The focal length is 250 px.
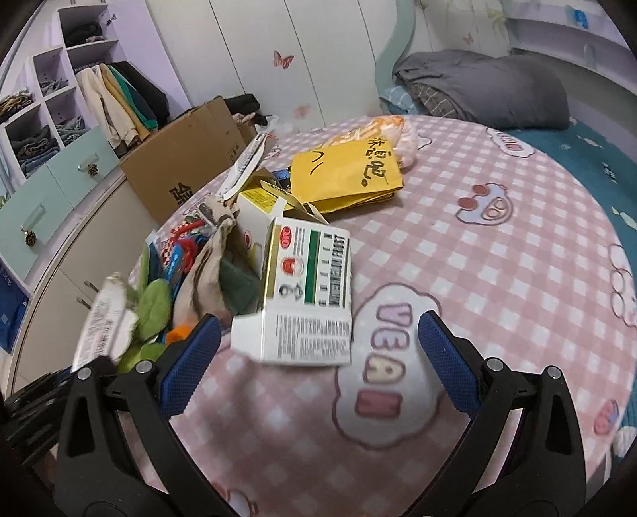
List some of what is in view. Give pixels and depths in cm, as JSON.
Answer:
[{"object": "yellow bag", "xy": [346, 175], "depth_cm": 18.9}, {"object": "grey quilt", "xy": [478, 88], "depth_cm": 66.9}]

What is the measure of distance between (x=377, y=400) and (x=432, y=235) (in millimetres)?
117

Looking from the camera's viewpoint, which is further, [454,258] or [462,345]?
[454,258]

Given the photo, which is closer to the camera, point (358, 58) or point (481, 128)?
point (481, 128)

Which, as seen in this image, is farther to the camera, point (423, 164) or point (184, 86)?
point (184, 86)

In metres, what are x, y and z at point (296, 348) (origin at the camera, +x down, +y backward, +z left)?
(0.049, -0.109, 0.012)

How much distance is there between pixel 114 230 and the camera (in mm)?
698

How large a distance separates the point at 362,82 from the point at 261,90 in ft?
1.97

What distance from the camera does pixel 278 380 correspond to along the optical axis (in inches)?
4.89

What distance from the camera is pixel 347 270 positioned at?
5.47 inches

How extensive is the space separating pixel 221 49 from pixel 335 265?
1.53 m

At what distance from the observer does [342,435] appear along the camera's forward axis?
93 mm

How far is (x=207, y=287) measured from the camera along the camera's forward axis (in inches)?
5.06

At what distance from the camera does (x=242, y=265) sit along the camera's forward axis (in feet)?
0.63

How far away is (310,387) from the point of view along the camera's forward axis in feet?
0.38

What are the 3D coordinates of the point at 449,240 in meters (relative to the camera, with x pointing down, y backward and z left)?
(-0.004, -0.157, -0.091)

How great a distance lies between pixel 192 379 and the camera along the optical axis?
7.5cm

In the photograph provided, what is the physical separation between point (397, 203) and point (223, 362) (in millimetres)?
183
